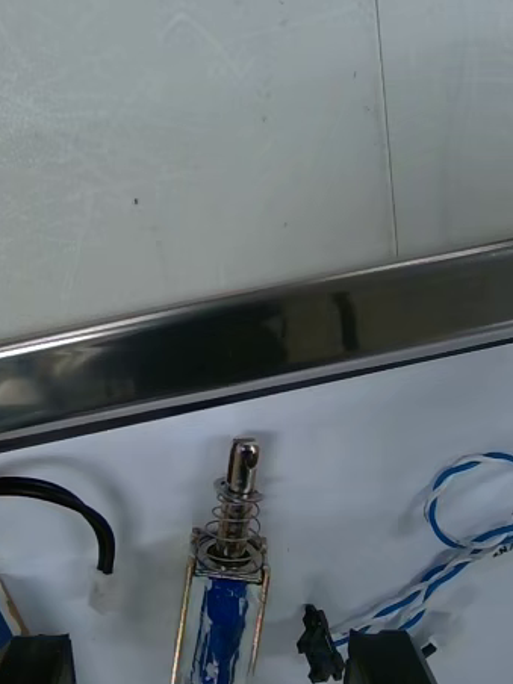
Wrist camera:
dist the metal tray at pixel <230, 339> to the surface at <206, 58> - 48 mm
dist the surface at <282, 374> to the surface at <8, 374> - 50 mm
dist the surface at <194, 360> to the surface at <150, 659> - 69 mm
